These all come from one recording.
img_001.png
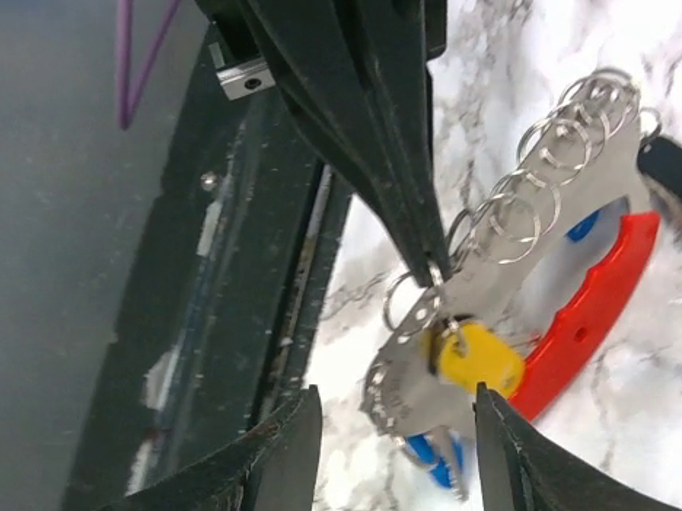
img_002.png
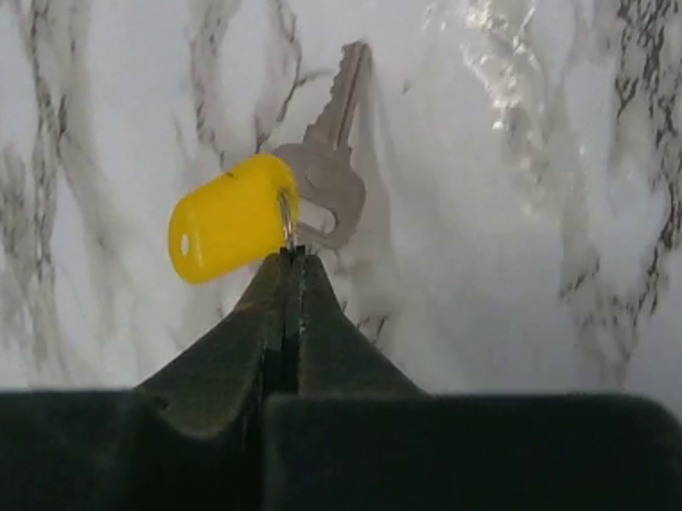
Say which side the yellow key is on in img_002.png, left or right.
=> left
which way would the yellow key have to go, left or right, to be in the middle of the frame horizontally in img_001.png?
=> left
